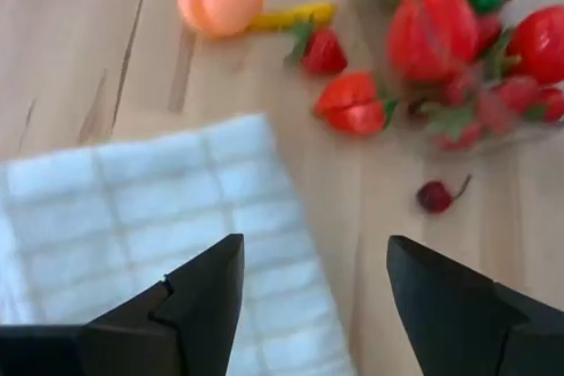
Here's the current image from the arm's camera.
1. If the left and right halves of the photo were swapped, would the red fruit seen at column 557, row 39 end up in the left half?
Yes
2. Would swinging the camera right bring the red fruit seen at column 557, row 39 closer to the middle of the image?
Yes
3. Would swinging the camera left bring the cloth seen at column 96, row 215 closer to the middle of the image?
Yes
